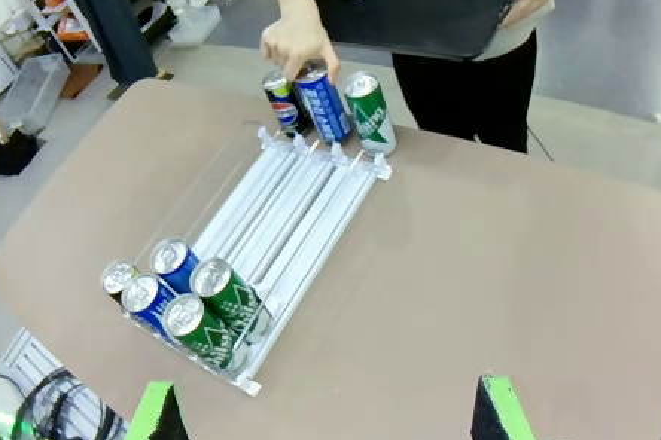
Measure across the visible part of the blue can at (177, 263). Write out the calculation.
Real size ≈ 4.8 cm
Edge pixels: (162, 279), (191, 251)
Size in pixels = √((191 - 162)² + (279 - 251)²) = 40 px
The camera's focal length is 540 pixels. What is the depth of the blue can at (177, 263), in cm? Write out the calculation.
Distance = focal length × real size / size in pixels = 540 × 4.8 / 40 = 64.8 cm
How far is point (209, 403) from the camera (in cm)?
65.3
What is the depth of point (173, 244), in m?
0.64
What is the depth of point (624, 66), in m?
2.03
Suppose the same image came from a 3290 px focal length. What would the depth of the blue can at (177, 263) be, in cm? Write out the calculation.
Distance = focal length × real size / size in pixels = 3290 × 4.8 / 40 = 394.8 cm
